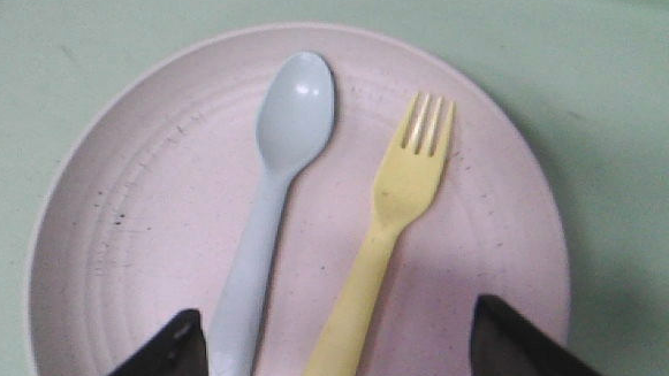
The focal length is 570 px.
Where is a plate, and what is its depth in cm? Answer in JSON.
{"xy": [146, 212], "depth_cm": 24.3}
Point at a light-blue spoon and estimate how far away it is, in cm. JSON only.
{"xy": [297, 110], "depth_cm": 24.4}
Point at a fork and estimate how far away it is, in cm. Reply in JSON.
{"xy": [410, 171], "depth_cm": 23.6}
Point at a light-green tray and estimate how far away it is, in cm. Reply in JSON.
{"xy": [592, 59], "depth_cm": 24.6}
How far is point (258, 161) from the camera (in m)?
0.245
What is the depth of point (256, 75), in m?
0.253
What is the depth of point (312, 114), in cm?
24.3
